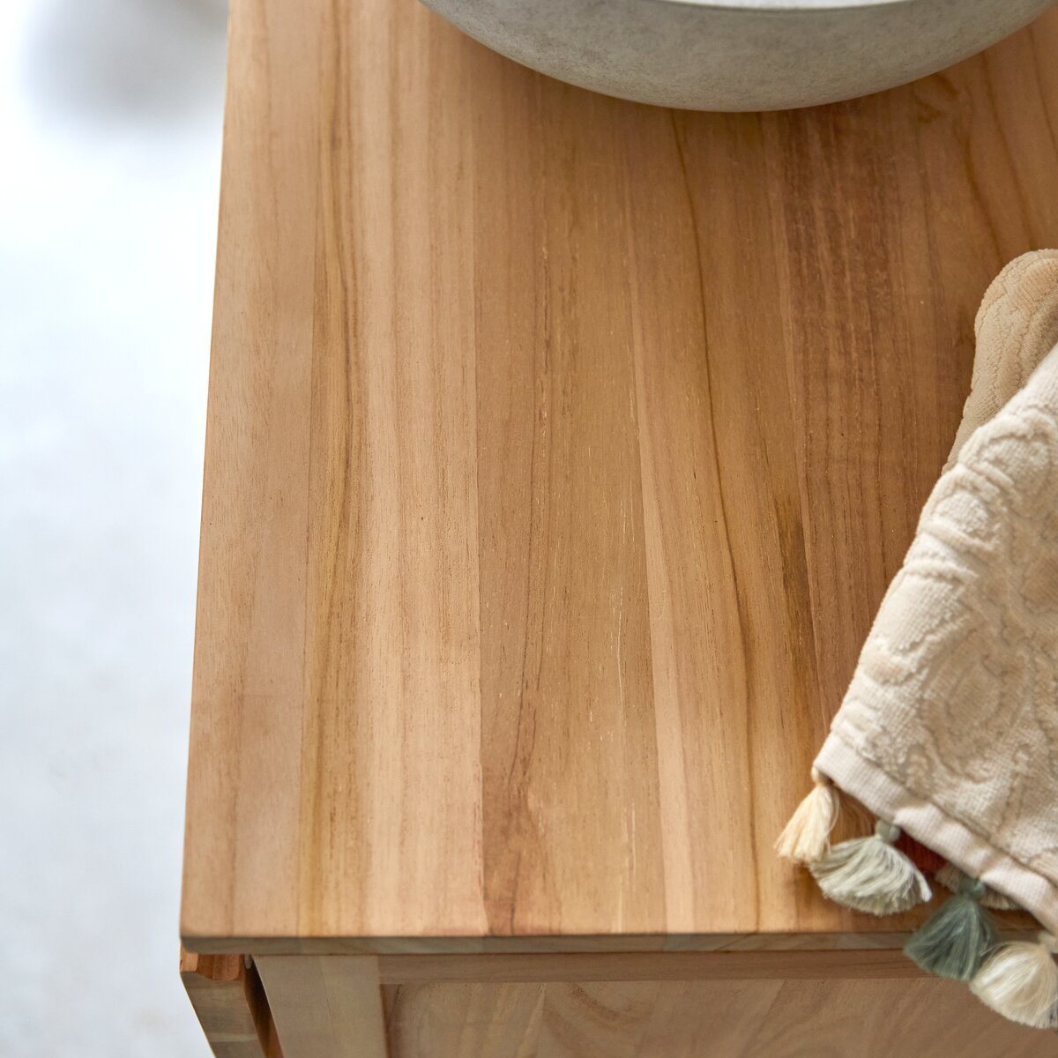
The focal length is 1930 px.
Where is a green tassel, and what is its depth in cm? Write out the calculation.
Pixel: (954, 935)
Opposite edges: (931, 972), (984, 885)
Apparent span = √((984 - 931)² + (972 - 885)²) = 102 px
True span ≈ 3.8 cm
Depth = focal length × true span / apparent span = 1930 × 3.8 / 102 = 71.9 cm
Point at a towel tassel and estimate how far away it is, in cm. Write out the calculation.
Pixel: (871, 874)
Opposite edges: (809, 863), (927, 884)
Apparent span = √((927 - 809)² + (884 - 863)²) = 120 px
True span ≈ 4.6 cm
Depth = focal length × true span / apparent span = 1930 × 4.6 / 120 = 74.0 cm
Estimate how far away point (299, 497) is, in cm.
83.0
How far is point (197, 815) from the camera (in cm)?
76.2
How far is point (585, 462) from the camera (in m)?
0.844
